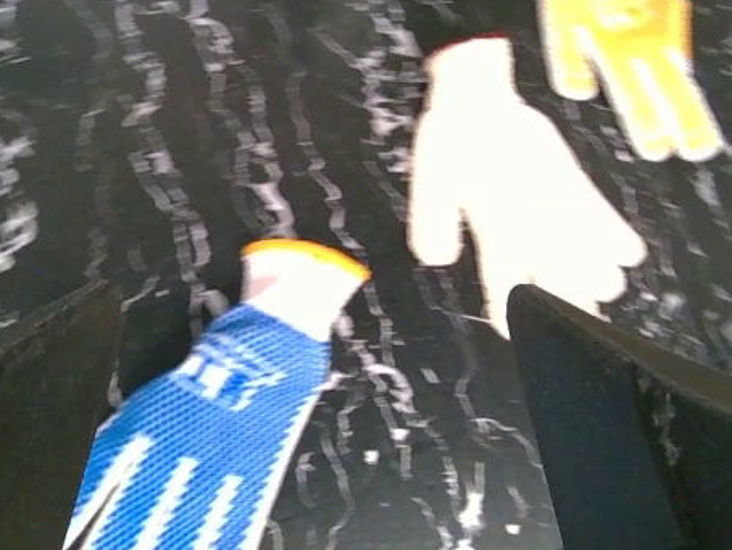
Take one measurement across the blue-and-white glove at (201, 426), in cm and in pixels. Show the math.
True size ≈ 9.2 cm
Opposite edges: (129, 397), (288, 461)
Size in the image = √((288 − 129)² + (461 − 397)²) = 171 px
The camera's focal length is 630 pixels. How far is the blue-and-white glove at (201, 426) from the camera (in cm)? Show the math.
Distance from the camera = focal length × true size / size in the image = 630 × 9.2 / 171 = 33.9 cm
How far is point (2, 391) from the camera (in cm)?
9.5
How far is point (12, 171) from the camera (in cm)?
38.0
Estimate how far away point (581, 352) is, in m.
0.109
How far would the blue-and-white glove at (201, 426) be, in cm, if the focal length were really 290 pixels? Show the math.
Distance from the camera = focal length × true size / size in the image = 290 × 9.2 / 171 = 15.6 cm
